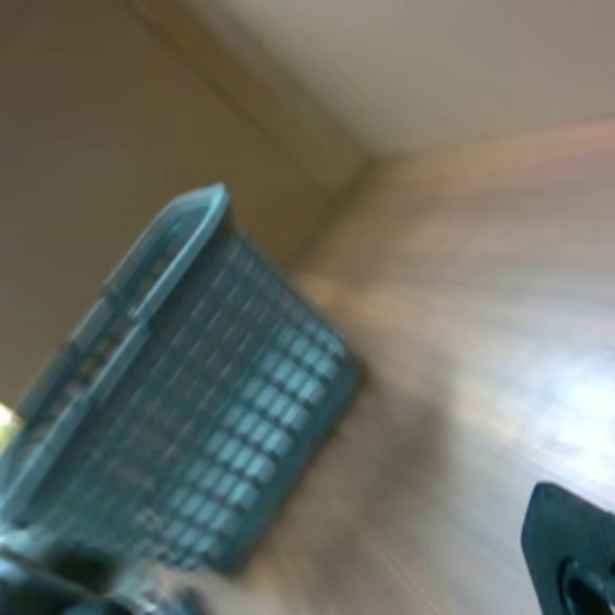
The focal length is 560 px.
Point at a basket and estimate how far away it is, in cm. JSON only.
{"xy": [181, 409], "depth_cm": 58.4}
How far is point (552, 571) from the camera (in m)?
0.09
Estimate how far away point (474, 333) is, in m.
0.58
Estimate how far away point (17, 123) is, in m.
0.90
